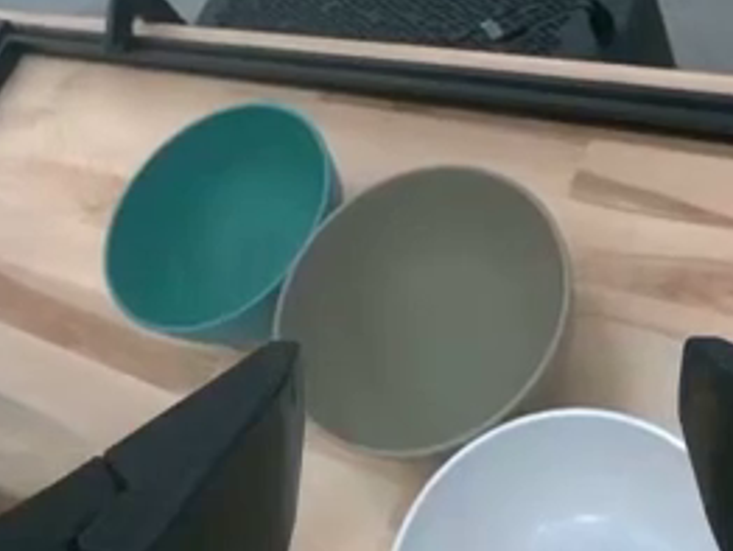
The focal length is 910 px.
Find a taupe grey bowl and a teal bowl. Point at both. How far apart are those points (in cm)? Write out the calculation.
Taupe grey bowl: pixel (423, 303), depth ≈ 47.8 cm
Teal bowl: pixel (230, 194), depth ≈ 57.6 cm
Difference across the image ≈ 13.4 cm
Depth difference = 57.6 - 47.8 = 9.8 cm
Distance = √(difference across the image² + depth difference²) = √(13.4² + 9.8²) = 16.6 cm
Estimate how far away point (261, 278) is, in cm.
56.1
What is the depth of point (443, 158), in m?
0.562
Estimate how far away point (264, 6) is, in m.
1.146
